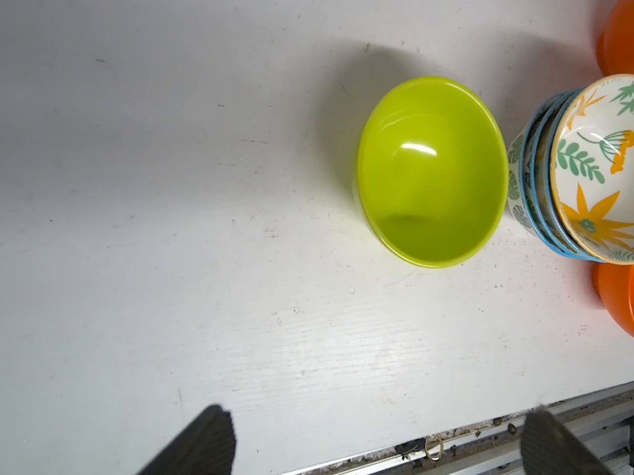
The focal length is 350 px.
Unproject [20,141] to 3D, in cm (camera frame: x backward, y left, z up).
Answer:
(-21.2, 14.8, 4.7)

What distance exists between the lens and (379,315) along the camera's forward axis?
26.5 centimetres

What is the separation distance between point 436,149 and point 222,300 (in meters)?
0.174

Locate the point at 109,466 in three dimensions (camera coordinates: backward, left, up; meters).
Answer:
(-0.231, 0.114, -0.121)

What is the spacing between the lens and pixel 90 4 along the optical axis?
0.701ft

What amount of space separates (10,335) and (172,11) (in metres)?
0.185

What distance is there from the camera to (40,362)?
8.68 inches

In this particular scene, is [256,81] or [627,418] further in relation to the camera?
[627,418]

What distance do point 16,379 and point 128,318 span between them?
54mm

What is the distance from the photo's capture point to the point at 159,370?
234 millimetres

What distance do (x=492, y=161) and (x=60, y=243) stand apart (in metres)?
0.257

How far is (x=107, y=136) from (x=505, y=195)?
0.240 metres

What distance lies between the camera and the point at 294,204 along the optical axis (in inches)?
9.67

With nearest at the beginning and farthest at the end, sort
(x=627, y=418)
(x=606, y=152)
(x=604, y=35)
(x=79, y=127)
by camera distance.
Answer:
1. (x=79, y=127)
2. (x=606, y=152)
3. (x=604, y=35)
4. (x=627, y=418)

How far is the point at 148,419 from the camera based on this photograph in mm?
234

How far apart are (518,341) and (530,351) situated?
0.020m

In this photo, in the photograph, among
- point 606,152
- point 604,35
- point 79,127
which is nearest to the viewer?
point 79,127

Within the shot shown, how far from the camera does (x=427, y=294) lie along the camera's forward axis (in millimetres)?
273

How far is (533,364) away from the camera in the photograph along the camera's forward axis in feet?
1.000

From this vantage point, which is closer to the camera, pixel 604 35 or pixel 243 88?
pixel 243 88

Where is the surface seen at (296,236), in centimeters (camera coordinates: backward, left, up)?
(-24.7, 1.2, 0.1)

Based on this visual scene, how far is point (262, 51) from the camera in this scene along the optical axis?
0.235 metres

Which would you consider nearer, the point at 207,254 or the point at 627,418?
the point at 207,254
